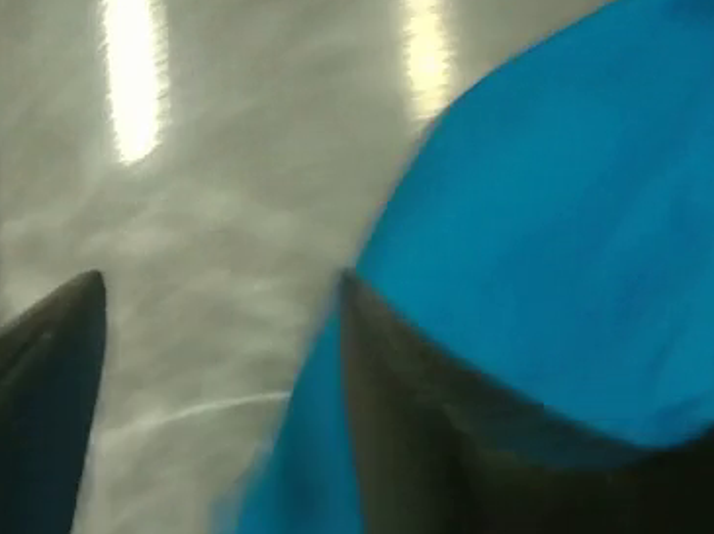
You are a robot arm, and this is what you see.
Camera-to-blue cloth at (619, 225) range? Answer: about 11.1 inches
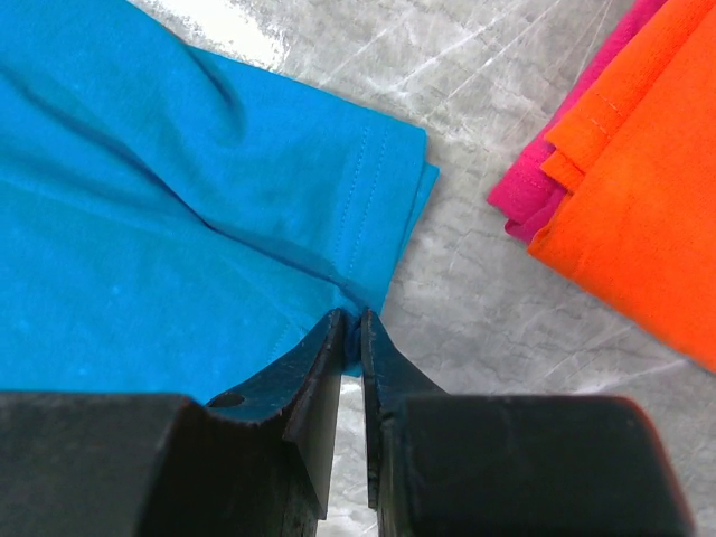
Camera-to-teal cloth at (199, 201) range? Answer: about 6.1 inches
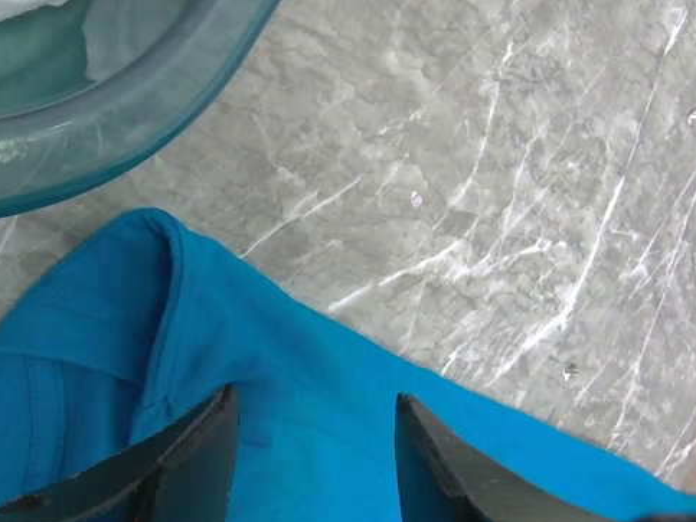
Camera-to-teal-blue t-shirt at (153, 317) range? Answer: about 7.6 inches
